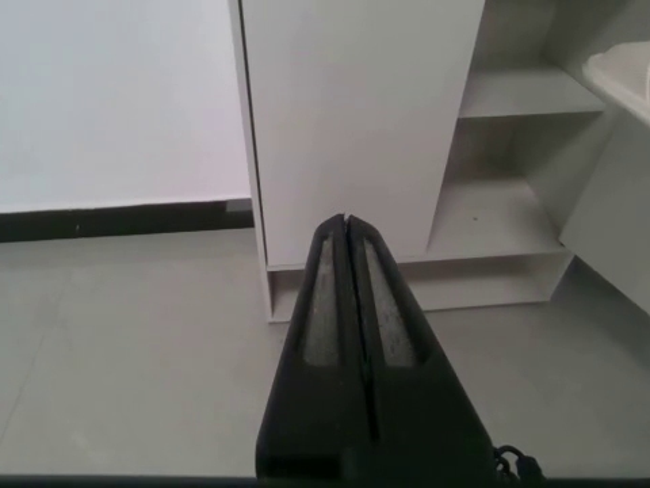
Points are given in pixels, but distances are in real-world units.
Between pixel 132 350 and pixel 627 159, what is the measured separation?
2.303ft

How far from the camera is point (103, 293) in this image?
0.711 meters

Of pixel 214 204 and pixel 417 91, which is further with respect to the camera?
pixel 214 204

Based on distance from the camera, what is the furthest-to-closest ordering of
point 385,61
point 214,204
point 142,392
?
point 214,204 → point 142,392 → point 385,61

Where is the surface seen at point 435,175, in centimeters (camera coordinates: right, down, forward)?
(13.1, -8.2, 53.3)

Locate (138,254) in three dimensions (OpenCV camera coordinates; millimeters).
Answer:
(-336, 18, 771)

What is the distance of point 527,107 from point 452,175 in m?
0.207

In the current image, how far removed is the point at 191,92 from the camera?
66.2cm

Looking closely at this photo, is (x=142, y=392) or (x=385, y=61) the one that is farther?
(x=142, y=392)

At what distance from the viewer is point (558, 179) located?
64.2 centimetres

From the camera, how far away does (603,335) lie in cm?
70.2

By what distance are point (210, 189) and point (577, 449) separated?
67.4 cm

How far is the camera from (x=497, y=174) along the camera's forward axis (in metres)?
0.745

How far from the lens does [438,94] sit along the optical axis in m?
0.463

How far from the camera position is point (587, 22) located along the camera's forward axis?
1.874 feet

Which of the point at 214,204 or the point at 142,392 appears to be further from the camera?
the point at 214,204

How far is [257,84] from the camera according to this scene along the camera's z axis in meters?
0.423

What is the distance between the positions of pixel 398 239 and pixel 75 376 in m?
0.497

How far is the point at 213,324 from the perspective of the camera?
68.0cm

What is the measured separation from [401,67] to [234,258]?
458 millimetres

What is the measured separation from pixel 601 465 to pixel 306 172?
51.8 centimetres

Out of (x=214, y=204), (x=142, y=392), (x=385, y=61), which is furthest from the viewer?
(x=214, y=204)

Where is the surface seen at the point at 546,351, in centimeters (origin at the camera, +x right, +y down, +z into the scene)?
(33.7, 16.5, 67.7)
